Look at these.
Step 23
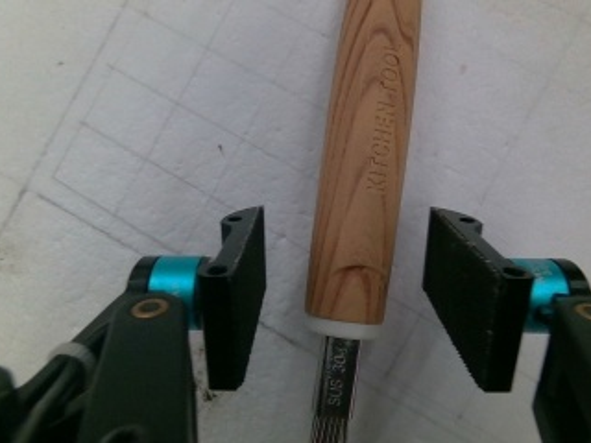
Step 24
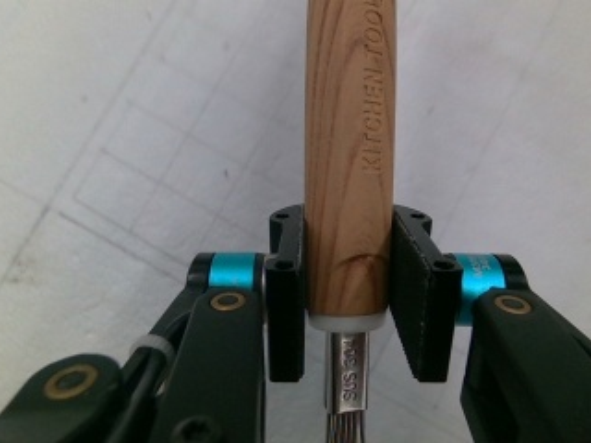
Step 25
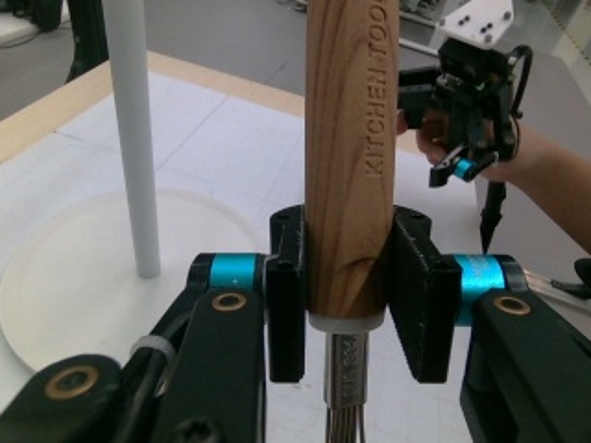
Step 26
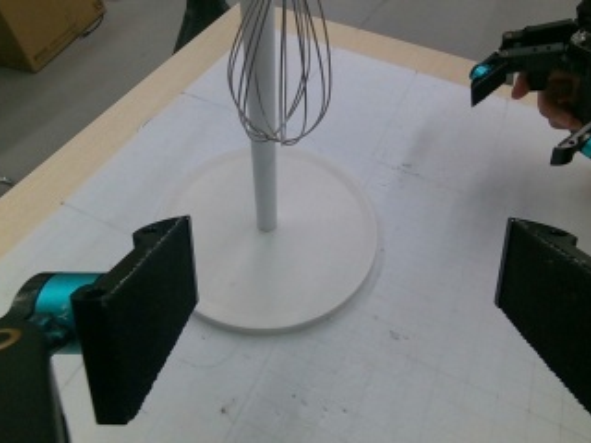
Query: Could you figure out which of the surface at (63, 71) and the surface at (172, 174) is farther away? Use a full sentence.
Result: Depth comparison of the surface at (63, 71) and the surface at (172, 174): the farther is the surface at (63, 71).
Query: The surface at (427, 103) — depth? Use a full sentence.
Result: The range from the camera to the surface at (427, 103) is 51.2 cm.
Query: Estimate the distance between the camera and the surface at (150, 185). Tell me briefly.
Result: The depth of the surface at (150, 185) is 41.7 cm.
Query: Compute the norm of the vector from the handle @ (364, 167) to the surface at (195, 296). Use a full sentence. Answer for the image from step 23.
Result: distance from the handle @ (364, 167) to the surface at (195, 296) is roughly 5.1 cm
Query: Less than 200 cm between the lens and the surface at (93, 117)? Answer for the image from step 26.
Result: Yes
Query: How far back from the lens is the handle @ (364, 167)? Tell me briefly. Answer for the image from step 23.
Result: The handle @ (364, 167) is at a depth of 9.8 cm.
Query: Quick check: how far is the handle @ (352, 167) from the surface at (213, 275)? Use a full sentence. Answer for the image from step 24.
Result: As the crow flies, the handle @ (352, 167) to the surface at (213, 275) is 3.4 cm.
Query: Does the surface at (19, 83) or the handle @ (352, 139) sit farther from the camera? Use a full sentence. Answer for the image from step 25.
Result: Depth comparison of the surface at (19, 83) and the handle @ (352, 139): the farther is the surface at (19, 83).
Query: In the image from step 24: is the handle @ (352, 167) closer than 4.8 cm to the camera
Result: No
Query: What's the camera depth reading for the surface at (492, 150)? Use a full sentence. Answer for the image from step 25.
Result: The camera sees the surface at (492, 150) at a depth of 34.0 cm.
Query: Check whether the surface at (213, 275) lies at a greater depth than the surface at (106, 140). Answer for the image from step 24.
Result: No
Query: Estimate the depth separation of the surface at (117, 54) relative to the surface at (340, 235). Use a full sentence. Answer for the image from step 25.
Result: The distance from the camera to the surface at (117, 54) minus the distance to the surface at (340, 235) comes out to 13.3 cm.
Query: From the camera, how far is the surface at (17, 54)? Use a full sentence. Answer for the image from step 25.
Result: Judging by eye, the surface at (17, 54) is 176.0 cm from the camera.
